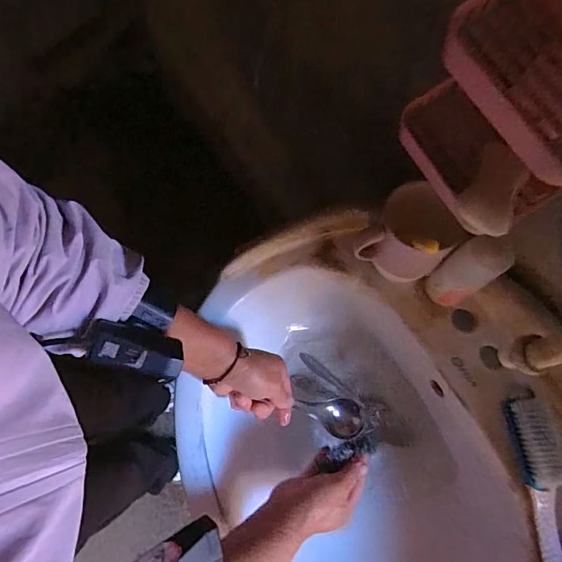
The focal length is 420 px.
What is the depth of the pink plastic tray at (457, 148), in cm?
33.3
